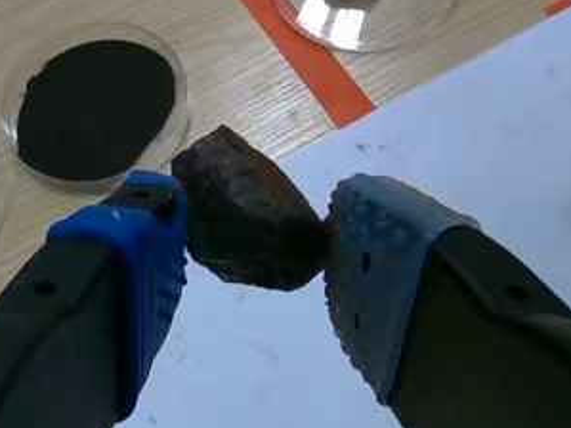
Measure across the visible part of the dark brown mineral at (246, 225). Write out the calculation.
Physical span: about 3.6 cm
Opposite edges: (186, 152), (298, 287)
Apparent span = sqrt((298 - 186)^2 + (287 - 152)^2) = 175 px
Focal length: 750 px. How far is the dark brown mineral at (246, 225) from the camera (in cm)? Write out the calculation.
Depth = focal length * physical span / apparent span = 750 * 3.6 / 175 = 15.4 cm
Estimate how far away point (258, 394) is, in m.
0.291
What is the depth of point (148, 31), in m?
0.375
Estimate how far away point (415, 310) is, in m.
0.121
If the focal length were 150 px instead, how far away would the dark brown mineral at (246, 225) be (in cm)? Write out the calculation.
Depth = focal length * physical span / apparent span = 150 * 3.6 / 175 = 3.1 cm
